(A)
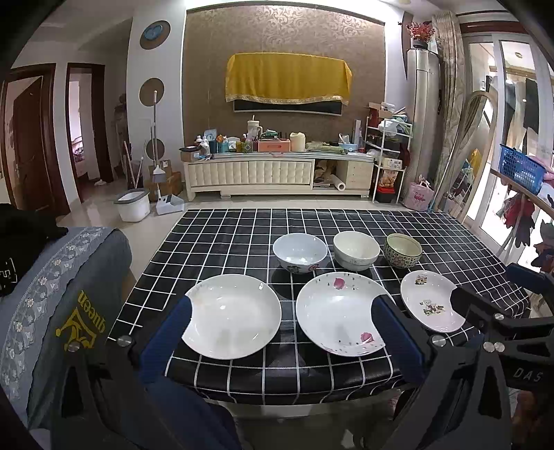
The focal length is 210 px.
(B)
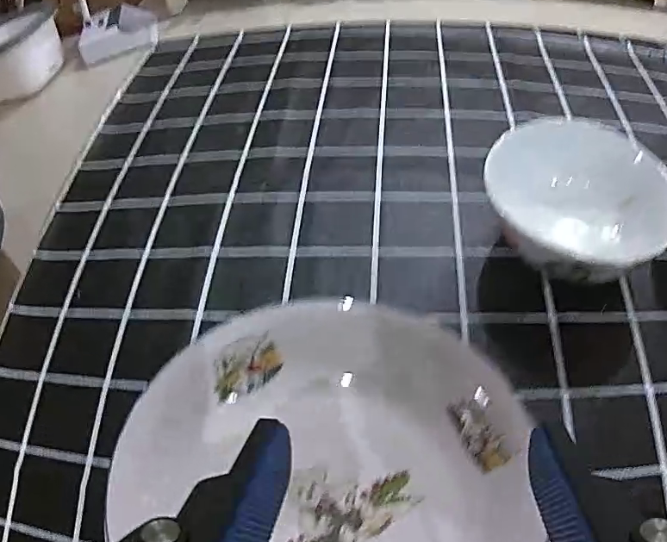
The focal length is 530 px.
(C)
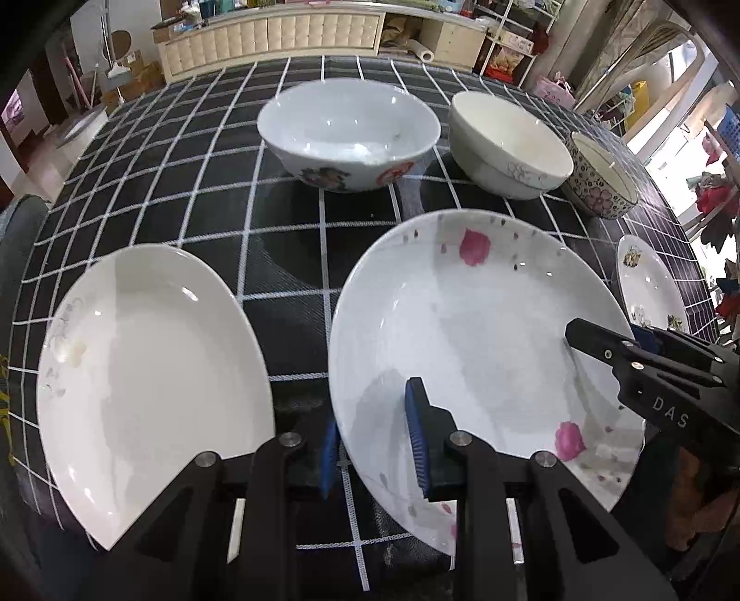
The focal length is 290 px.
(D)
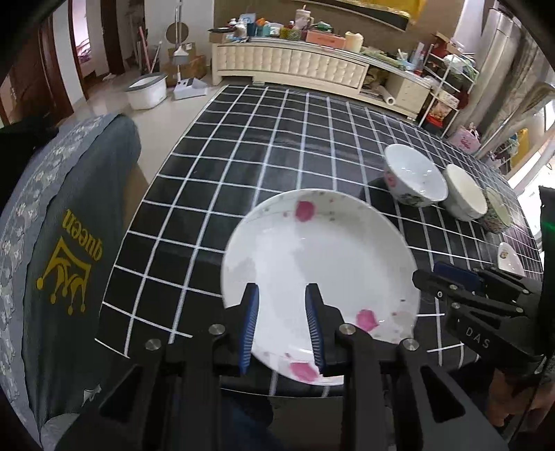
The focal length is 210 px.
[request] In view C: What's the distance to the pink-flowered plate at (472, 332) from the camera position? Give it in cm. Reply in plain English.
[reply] The distance from the camera to the pink-flowered plate at (472, 332) is 14.3 centimeters.
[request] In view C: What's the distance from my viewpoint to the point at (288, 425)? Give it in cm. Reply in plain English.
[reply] From the lens, the point at (288, 425) is about 12.8 centimeters away.
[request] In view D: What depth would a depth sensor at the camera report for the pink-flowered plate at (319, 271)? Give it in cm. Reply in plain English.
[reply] The depth of the pink-flowered plate at (319, 271) is 20.5 centimeters.
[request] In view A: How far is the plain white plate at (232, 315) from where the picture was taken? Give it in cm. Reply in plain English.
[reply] The plain white plate at (232, 315) lies at roughly 34.6 centimeters from the camera.
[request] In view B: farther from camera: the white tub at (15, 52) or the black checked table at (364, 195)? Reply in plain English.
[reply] Of the white tub at (15, 52) and the black checked table at (364, 195), the one with the larger depth is the white tub.
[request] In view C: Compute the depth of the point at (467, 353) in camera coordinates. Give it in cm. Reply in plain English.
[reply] In camera coordinates, the point at (467, 353) has a depth of 13.9 centimeters.
